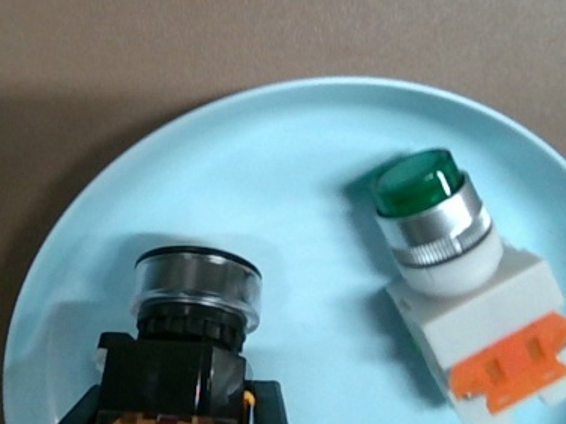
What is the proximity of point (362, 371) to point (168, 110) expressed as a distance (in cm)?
10.0

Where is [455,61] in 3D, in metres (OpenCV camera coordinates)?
(0.047, -0.042, 0.167)

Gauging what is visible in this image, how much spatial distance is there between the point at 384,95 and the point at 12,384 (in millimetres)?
127

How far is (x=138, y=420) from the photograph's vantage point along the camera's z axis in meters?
0.13

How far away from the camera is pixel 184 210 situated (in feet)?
0.54

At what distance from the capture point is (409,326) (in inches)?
6.68

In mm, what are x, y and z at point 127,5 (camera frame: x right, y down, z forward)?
(-41, -55, 149)

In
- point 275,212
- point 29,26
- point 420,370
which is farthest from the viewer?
point 420,370

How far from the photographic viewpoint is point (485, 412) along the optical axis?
0.17 m

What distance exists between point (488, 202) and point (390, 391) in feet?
0.22

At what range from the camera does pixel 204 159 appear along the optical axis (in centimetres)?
15.9

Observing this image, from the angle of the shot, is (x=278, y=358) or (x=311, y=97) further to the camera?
(x=278, y=358)

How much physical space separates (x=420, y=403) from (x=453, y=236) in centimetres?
6.9

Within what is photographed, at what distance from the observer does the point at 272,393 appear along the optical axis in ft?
0.51

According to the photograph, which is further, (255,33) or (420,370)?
(420,370)

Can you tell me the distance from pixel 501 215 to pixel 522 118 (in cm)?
2.8

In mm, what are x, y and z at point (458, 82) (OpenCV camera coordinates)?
(49, -37, 169)

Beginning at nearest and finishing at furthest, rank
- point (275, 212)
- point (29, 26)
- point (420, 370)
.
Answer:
point (29, 26) < point (275, 212) < point (420, 370)

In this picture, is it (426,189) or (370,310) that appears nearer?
(426,189)

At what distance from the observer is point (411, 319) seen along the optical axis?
0.539 ft

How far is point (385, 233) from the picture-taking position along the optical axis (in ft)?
0.52

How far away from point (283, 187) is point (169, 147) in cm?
3.5

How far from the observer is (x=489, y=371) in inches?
6.33
